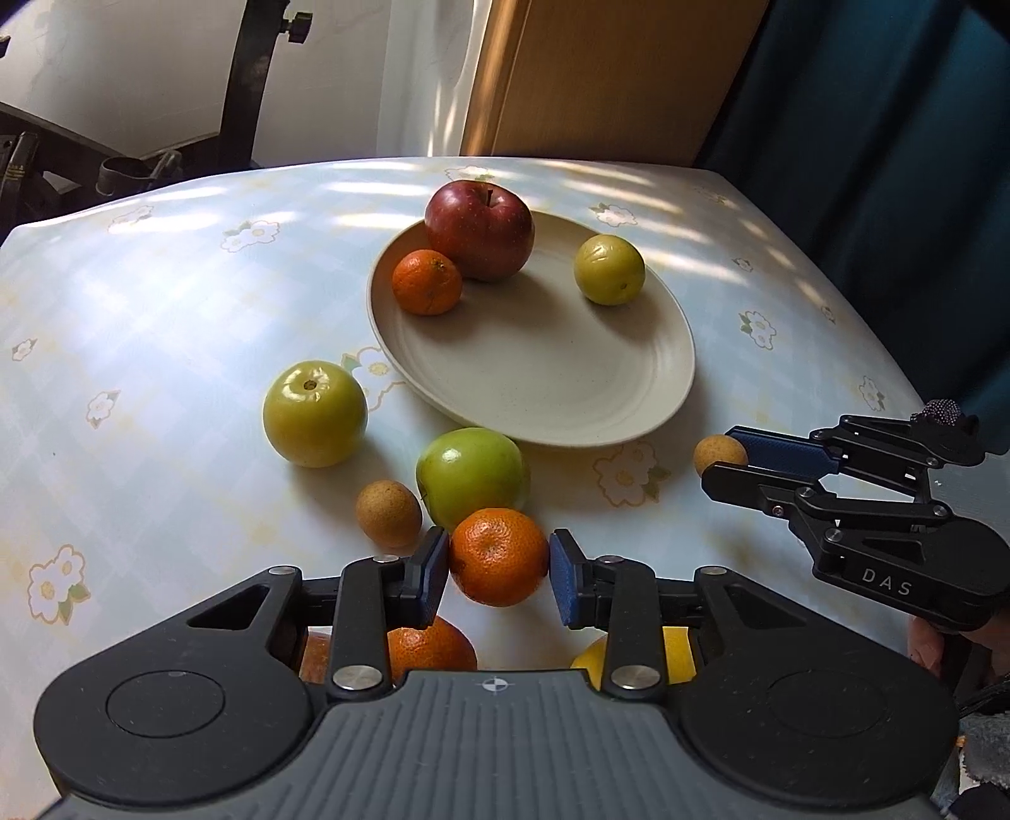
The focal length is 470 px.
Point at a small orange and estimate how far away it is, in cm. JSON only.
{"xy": [428, 282], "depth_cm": 24.7}
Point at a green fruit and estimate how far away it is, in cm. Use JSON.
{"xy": [610, 270], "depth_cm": 27.6}
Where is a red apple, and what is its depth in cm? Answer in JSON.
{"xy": [480, 231], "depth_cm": 24.9}
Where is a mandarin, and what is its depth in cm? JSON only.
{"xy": [499, 556], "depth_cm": 13.9}
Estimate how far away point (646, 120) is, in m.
0.465
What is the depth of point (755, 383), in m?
0.306
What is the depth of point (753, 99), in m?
0.445
